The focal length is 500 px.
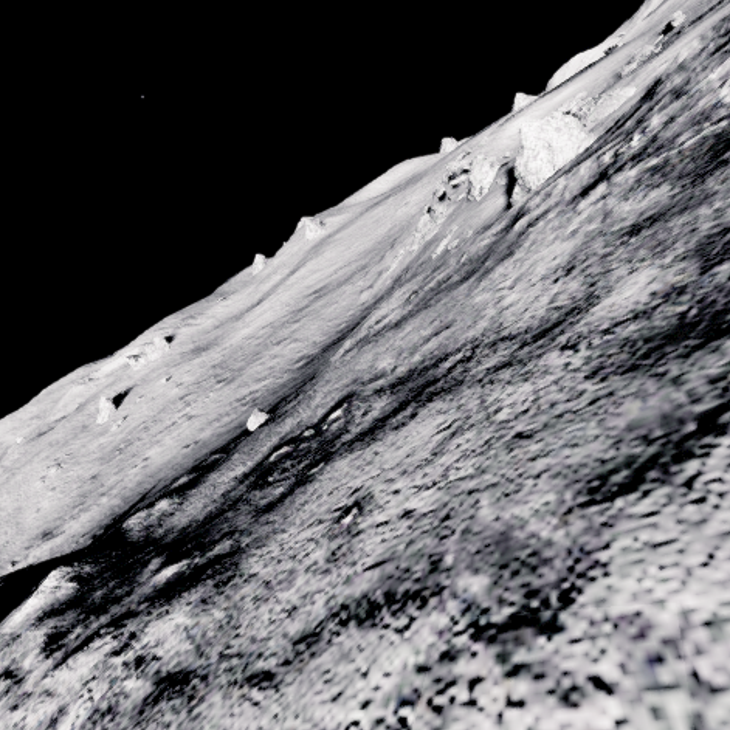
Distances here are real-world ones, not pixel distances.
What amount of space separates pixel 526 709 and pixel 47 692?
2653 mm

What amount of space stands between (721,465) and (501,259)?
127 inches

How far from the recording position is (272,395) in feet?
91.4

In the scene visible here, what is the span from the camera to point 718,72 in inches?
142

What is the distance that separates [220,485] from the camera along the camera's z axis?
4462 mm

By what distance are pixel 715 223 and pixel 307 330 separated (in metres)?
37.1

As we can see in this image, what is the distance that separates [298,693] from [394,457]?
1.17m

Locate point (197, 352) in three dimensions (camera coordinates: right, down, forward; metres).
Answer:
(-21.02, -1.39, 60.35)

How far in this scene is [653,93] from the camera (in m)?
4.66

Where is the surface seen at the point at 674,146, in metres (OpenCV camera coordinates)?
(1.87, -1.31, 3.34)

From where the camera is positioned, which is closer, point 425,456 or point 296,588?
point 296,588

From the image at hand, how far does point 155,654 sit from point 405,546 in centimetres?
134

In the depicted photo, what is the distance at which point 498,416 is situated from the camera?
205cm

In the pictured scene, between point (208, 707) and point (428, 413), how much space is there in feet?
5.32

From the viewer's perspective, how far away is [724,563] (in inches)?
38.9

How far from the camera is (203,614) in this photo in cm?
214

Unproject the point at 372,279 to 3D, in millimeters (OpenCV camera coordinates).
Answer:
(391, -6226, 38002)

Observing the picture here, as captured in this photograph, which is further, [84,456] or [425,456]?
[84,456]

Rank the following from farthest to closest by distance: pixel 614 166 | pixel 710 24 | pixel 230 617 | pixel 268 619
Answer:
pixel 710 24 > pixel 614 166 > pixel 230 617 > pixel 268 619

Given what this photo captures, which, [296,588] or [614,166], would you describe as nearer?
[296,588]

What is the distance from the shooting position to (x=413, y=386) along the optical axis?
129 inches

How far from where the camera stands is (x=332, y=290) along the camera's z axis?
4608 centimetres

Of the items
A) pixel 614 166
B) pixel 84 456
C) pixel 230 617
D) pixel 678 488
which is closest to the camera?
pixel 678 488
